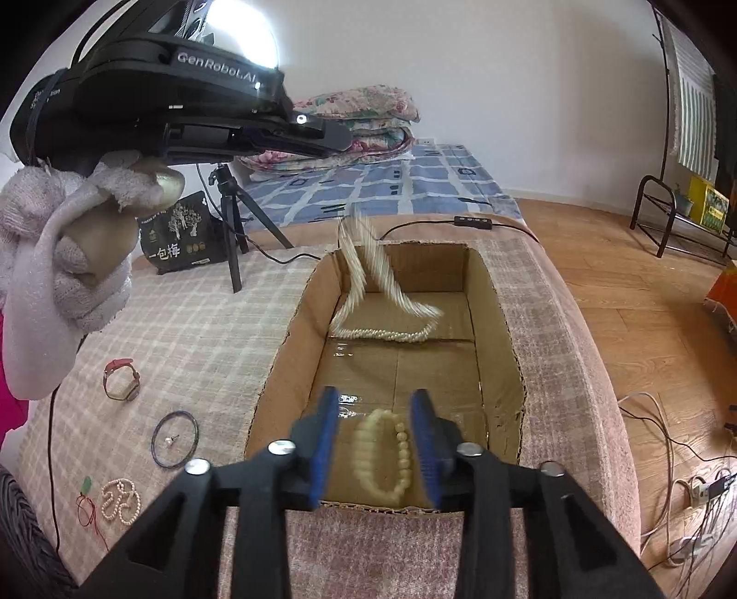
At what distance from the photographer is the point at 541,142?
1141mm

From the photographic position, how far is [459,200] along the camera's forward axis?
23.74 inches

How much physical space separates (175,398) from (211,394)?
0.056 m

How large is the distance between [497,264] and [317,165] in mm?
935

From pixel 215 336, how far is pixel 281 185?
79.0cm

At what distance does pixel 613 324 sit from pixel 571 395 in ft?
2.447

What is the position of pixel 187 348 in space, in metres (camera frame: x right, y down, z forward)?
(-0.252, 0.038, 0.330)

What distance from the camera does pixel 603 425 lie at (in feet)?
0.564

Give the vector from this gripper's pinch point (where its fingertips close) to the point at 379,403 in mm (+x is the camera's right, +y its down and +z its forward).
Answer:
(6, 35, 107)

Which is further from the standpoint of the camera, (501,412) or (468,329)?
(468,329)

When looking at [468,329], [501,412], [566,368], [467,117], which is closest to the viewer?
[501,412]

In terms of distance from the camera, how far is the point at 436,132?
125.5 centimetres

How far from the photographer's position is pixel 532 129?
3.614 ft

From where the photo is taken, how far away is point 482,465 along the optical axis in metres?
0.068

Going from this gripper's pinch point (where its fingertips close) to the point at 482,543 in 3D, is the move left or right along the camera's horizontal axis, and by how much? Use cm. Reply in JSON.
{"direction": "right", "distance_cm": 2.2}

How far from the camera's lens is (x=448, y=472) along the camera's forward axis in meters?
0.069

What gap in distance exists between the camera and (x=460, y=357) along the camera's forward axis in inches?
10.31

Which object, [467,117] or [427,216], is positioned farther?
[467,117]

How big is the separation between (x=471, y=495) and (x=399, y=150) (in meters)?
1.149

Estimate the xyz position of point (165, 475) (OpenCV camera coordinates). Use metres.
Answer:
(-0.207, 0.156, 0.197)

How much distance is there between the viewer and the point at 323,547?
0.156 meters

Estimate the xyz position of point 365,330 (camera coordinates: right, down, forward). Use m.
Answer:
(-0.006, 0.011, 0.302)

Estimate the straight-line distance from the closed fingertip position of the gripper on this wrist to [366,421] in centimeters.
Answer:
10.3

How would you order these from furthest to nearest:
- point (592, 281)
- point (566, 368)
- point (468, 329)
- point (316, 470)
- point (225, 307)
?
point (592, 281) > point (225, 307) > point (468, 329) > point (566, 368) > point (316, 470)

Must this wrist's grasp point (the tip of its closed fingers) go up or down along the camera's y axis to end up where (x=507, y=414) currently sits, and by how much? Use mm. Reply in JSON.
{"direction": "down", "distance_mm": 31}

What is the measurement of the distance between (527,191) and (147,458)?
1.890 metres

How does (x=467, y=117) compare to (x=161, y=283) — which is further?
(x=467, y=117)
